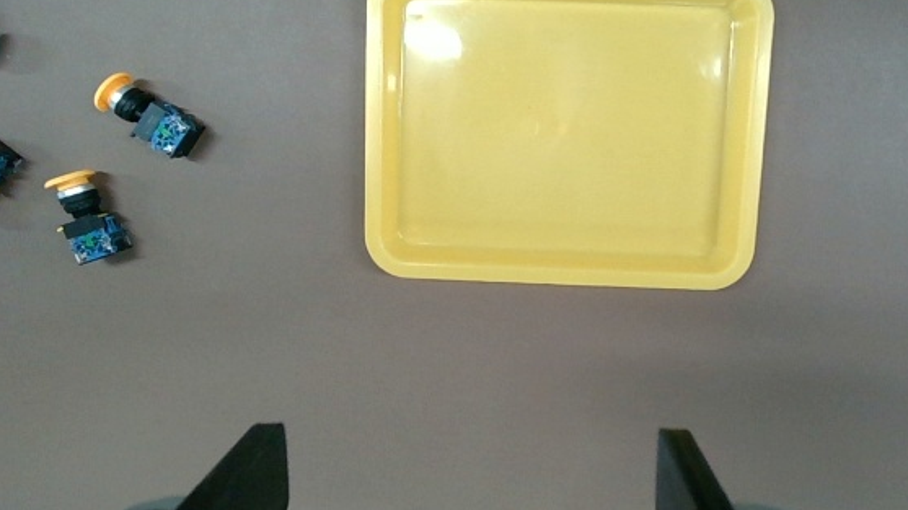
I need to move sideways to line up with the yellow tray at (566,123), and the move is 0.056 meters to the right.
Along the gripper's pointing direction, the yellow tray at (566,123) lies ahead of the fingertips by 0.405 meters.
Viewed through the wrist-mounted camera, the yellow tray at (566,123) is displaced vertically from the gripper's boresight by 0.092 meters up.
